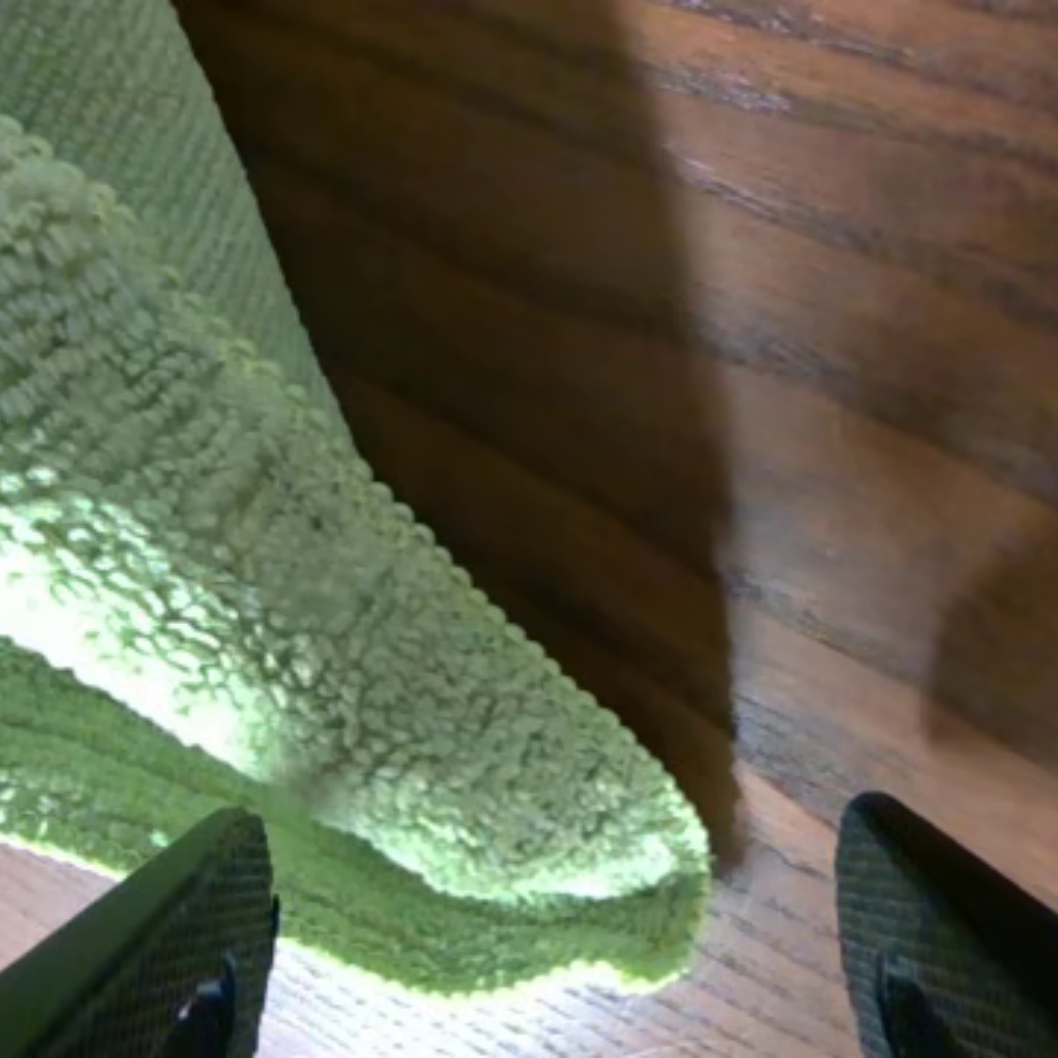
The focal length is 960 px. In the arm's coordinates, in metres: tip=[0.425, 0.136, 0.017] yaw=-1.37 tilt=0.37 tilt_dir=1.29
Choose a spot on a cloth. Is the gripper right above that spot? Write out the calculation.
Cloth: pixel (36, 601)
Where the gripper would land: (556, 834)
Error right in the picture ≈ -0.038 m
Error up in the picture ≈ 0.031 m
Picture right, in the arm's axes = (cos(yaw), sin(yaw)) = (cos(-1.37), sin(-1.37)) = (0.199, -0.980)
Picture up, in the arm's axes = (-sin(yaw), cos(yaw)) = (0.980, 0.199)
Move = error right · picture right + error up · picture up = -0.038 · (0.199, -0.980) + 0.031 · (0.980, 0.199) = (0.023, 0.043) m
Target = tip + move = (0.425, 0.136) + (0.023, 0.043) = (0.448, 0.179) m
Distance to move = √(0.023² + 0.043²) = 0.049 m
Lined up (within 0.02 m)? 0.049 ≥ 0.02, so no
